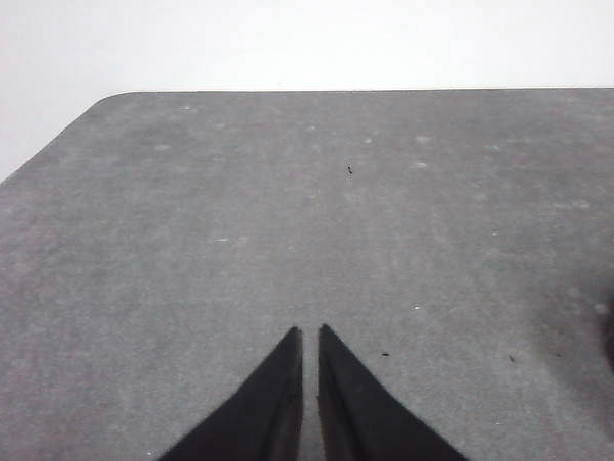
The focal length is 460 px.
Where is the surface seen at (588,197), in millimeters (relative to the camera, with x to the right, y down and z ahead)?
(261, -31, 429)

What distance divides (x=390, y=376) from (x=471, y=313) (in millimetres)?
78

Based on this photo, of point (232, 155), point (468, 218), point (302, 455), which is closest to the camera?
point (302, 455)

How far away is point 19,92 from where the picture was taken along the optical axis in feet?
2.301

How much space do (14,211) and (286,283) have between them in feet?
0.877

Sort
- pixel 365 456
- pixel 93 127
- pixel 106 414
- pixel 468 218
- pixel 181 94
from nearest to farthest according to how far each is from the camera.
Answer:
1. pixel 365 456
2. pixel 106 414
3. pixel 468 218
4. pixel 93 127
5. pixel 181 94

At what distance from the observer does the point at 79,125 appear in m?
0.598

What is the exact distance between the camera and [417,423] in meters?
0.077

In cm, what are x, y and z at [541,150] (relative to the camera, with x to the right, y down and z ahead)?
(26.3, -9.0, 51.9)

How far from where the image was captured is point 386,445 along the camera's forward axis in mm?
71

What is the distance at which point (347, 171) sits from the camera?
1.571 feet

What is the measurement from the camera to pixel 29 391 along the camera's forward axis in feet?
0.831

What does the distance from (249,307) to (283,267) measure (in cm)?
4.8

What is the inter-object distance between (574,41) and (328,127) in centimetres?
41.5

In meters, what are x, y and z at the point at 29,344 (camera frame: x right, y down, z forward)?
(-0.168, 0.069, 0.283)

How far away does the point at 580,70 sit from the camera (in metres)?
0.713

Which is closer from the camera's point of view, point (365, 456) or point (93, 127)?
point (365, 456)

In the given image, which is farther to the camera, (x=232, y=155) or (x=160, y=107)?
(x=160, y=107)

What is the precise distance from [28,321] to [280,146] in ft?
1.048

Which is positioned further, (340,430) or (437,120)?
(437,120)

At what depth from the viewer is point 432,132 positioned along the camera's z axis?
570 mm

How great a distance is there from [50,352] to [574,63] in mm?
779

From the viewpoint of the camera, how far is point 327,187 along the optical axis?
45.0 cm
